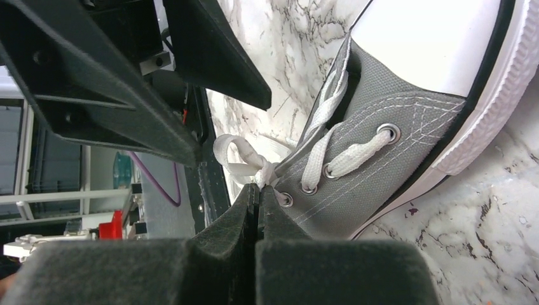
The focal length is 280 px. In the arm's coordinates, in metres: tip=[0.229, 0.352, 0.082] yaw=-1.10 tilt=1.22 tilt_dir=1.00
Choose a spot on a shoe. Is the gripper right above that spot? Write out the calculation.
Shoe: pixel (431, 73)
Where the gripper would land: (345, 185)
Error right in the image: about 0.079 m
Error up in the image: about 0.045 m
Image right, in the arm's axes = (cos(yaw), sin(yaw)) = (cos(-1.10), sin(-1.10)) = (0.454, -0.891)
Image up, in the arm's axes = (-sin(yaw), cos(yaw)) = (0.891, 0.454)
Move = error right * image right + error up * image up = 0.079 * (0.454, -0.891) + 0.045 * (0.891, 0.454) = (0.076, -0.050) m
Goal = tip + move = (0.229, 0.352) + (0.076, -0.050) = (0.305, 0.302) m
Distance to move = sqrt(0.076^2 + (-0.050)^2) = 0.091 m
Lined up (within 0.02 m)? 0.091 >= 0.02, so no
